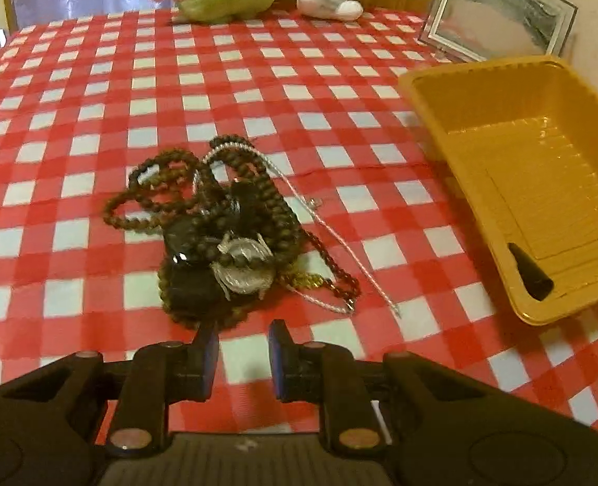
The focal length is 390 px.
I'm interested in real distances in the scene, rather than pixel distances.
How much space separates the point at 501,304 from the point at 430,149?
0.17 metres

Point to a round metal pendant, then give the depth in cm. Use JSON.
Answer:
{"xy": [245, 275], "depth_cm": 21.1}

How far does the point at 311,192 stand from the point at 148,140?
0.491ft

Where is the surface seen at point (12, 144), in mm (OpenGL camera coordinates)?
(-267, 93, -285)

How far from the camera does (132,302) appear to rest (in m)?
0.21

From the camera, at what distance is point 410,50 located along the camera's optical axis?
519mm

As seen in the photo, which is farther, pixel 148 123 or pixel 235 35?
pixel 235 35

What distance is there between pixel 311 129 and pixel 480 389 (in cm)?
30.6

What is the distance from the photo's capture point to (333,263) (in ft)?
0.84

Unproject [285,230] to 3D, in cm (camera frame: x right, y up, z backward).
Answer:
(-0.8, 0.8, -24.7)

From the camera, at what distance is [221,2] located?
1.509ft

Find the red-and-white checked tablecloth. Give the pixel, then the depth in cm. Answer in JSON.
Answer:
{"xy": [73, 111], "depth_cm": 32.7}

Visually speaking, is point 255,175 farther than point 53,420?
Yes

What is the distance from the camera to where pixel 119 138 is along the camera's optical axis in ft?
1.01

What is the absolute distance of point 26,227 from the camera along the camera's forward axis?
0.766ft

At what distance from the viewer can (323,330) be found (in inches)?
8.85

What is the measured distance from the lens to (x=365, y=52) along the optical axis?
48.8cm

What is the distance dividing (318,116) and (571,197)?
0.26 m

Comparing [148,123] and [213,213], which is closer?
[213,213]
